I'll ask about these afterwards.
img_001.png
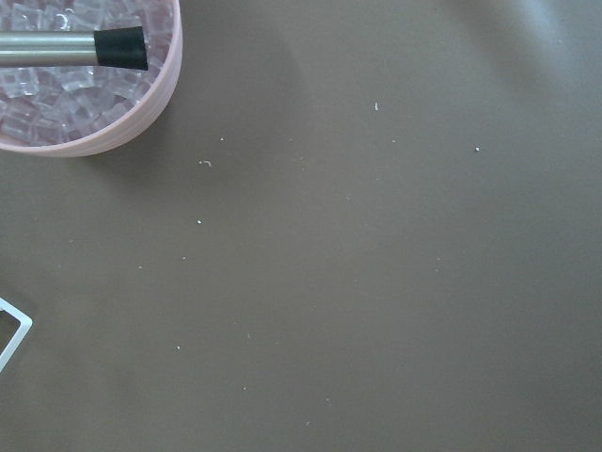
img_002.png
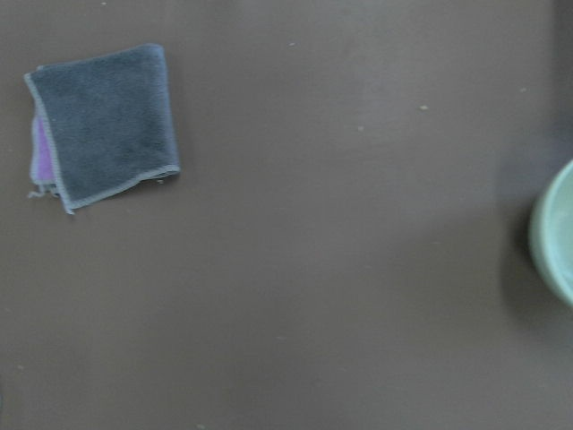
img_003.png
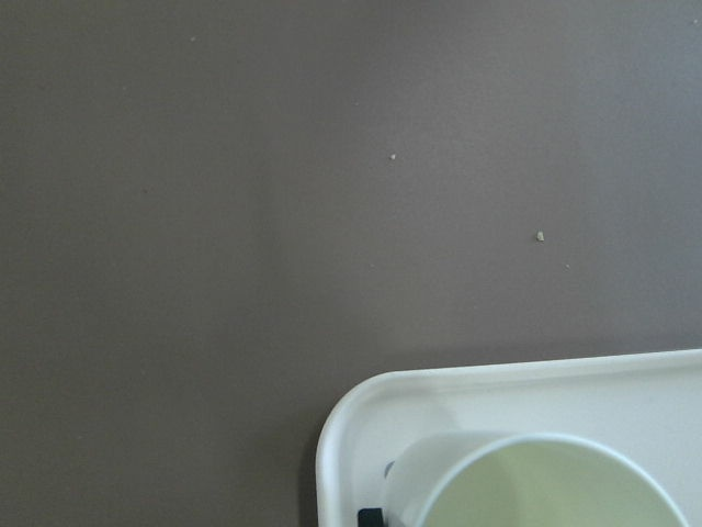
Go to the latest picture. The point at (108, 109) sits 22.0cm from the camera.
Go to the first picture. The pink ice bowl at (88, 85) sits 35.4cm from the camera.
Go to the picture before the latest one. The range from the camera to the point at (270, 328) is 34.0cm.
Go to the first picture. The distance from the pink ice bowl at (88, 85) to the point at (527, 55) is 39.6cm.
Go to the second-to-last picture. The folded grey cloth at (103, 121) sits 36.4cm from the camera.
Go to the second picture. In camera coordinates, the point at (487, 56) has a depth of 36.1cm.
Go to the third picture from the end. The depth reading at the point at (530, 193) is 39.7cm.
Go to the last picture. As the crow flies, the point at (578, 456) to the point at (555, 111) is 16.6cm.
